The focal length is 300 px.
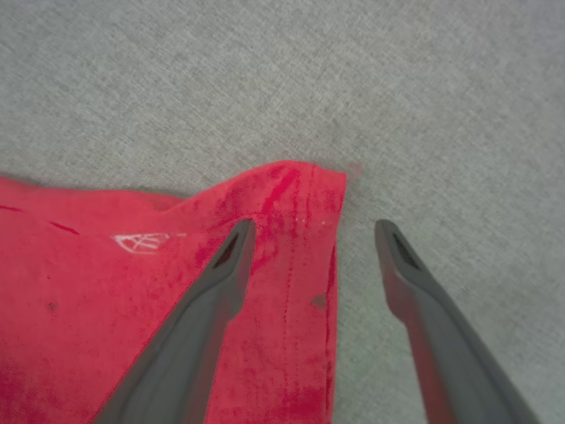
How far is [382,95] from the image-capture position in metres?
0.124

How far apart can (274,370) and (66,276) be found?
9.4 centimetres

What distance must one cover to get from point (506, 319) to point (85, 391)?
189mm

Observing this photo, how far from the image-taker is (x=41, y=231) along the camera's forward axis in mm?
127

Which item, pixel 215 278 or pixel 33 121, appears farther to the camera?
pixel 33 121

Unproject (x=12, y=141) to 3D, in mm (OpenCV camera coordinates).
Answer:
(-108, -28, 126)

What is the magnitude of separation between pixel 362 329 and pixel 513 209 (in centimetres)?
8.8

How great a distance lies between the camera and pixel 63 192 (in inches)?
4.90

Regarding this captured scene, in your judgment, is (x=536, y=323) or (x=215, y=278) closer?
(x=215, y=278)

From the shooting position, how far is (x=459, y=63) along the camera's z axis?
0.125 m

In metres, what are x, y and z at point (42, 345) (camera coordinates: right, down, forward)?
(-0.100, 0.055, 0.130)

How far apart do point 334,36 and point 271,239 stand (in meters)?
0.088

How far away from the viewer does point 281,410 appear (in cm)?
13.2

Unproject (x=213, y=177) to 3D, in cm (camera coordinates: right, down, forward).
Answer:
(-2.8, -1.4, 12.5)

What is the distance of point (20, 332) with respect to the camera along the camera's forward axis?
13.0cm

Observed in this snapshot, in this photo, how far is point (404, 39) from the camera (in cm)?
12.4

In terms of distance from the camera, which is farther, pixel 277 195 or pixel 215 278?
pixel 277 195

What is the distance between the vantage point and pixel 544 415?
135 millimetres

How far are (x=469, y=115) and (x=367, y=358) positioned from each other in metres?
0.118

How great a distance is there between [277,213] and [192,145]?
0.043m

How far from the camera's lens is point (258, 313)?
0.129 metres
